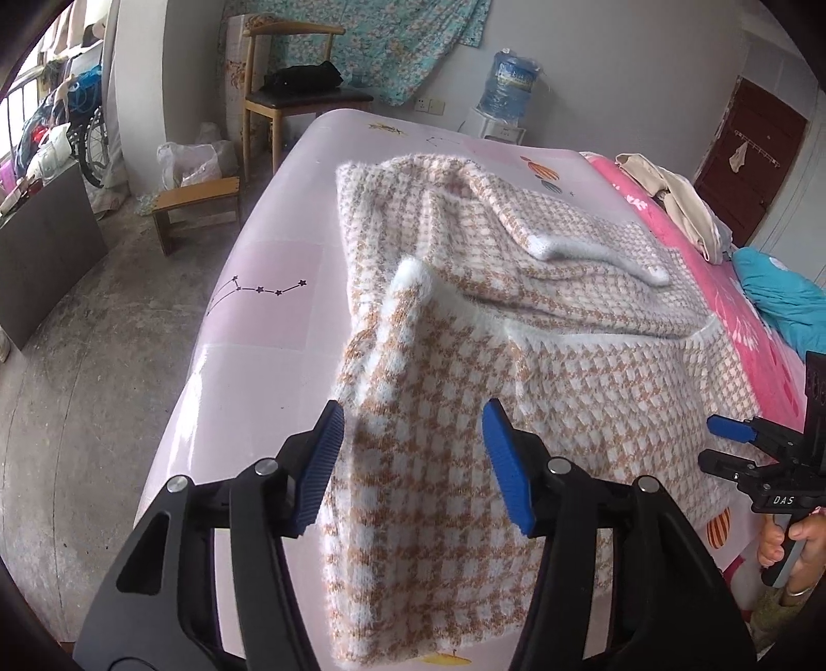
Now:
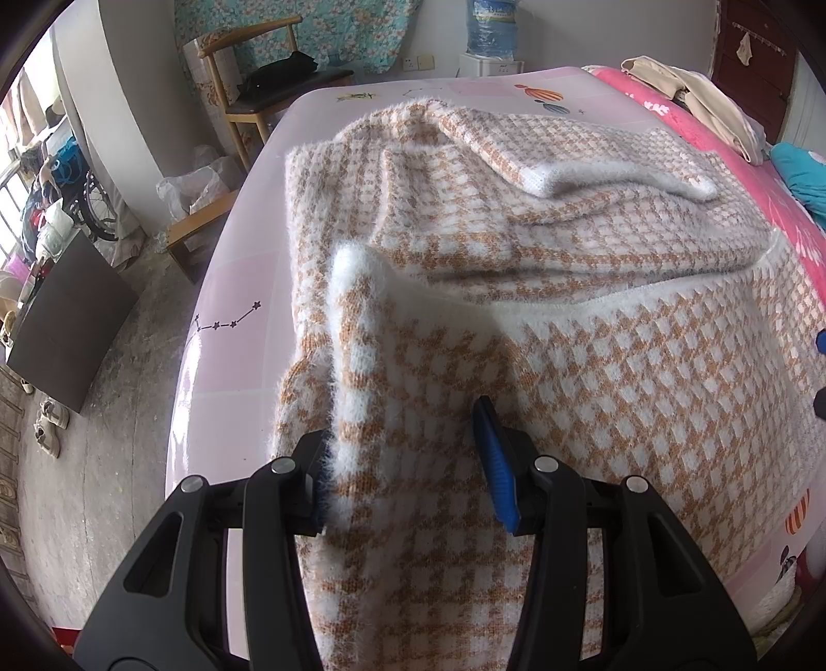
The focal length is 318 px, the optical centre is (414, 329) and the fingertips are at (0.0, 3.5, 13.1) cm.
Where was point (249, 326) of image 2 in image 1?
[292, 298]
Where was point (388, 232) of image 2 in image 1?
[436, 255]
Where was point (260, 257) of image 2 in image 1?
[303, 244]
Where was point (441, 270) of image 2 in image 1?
[469, 292]
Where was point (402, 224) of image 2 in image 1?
[445, 253]
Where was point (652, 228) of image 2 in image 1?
[613, 297]
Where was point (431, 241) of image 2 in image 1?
[466, 270]
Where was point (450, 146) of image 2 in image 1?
[477, 203]
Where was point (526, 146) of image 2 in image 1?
[533, 218]
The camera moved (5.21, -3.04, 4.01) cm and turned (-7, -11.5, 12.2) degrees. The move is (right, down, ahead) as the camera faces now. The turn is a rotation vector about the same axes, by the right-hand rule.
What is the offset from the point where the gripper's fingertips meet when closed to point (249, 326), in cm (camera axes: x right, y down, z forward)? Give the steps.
Match in image 1: (292, 298)
Lens distortion: too large to triangulate
Depth by eye: about 16.8 cm
Right of the camera: about -9.7 cm
Down from the camera: about -0.2 cm
Offset = (right, down, depth) - fingertips = (-9.7, -0.2, 16.8) - (0.0, 3.5, 13.1) = (-9.7, -3.7, 3.7) cm
Between the fingers? no
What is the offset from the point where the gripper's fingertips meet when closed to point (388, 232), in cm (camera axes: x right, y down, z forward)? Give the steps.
Match in image 1: (436, 255)
Lens distortion: small
Without the rotation = (436, 255) rotated by (7, 11.5, -12.2) degrees = (482, 200)
Parallax in x = 482 - 388 = 94 px
Pixels from centre = 482 - 414 = 68 px
Depth = (focal length * move right - pixels from centre * move ahead) / parallax = (318 * 5.21 - 68 * 4.01) / 94 = (1656.78 - 272.68) / 94 = 1384.1 / 94 = 14.7 cm
Right of the camera: about -1.3 cm
Down from the camera: about -4.7 cm
Offset = (right, down, depth) - fingertips = (-1.3, -4.7, 14.7) - (0.0, 3.5, 13.1) = (-1.3, -8.2, 1.6) cm
Between the fingers? no
